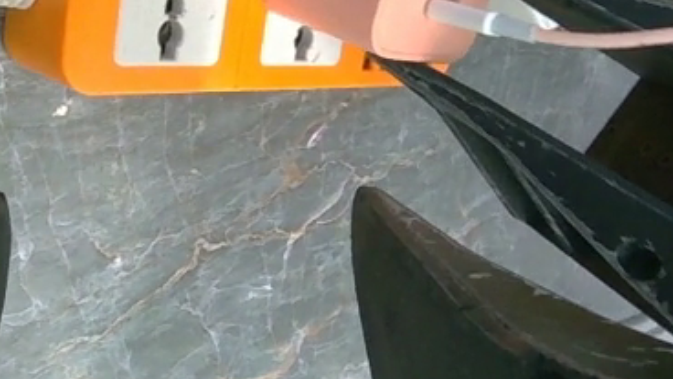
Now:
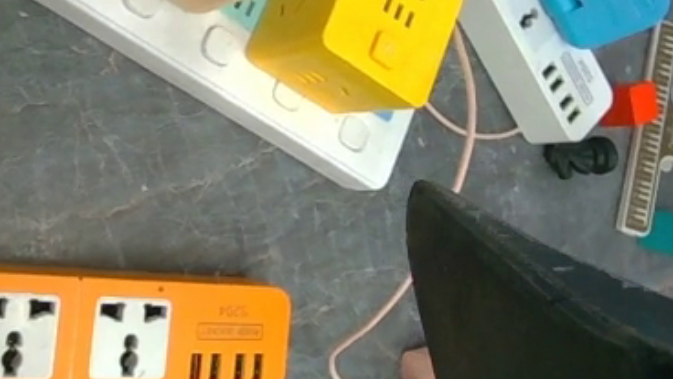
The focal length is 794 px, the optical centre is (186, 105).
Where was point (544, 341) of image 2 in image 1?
on the gripper
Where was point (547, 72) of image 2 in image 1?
out of view
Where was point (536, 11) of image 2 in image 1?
out of view
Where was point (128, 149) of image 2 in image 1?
out of view
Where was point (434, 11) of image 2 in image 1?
out of view
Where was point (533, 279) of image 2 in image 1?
on the gripper
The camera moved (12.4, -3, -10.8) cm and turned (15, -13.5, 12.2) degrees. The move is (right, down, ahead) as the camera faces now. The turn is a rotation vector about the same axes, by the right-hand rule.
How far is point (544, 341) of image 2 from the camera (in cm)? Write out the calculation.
In image 1: it moves with the camera, so can't triangulate
Depth ≈ 9.3 cm
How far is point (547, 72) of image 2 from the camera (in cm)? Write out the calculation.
In image 1: out of view, so can't triangulate
Depth ≈ 45.0 cm
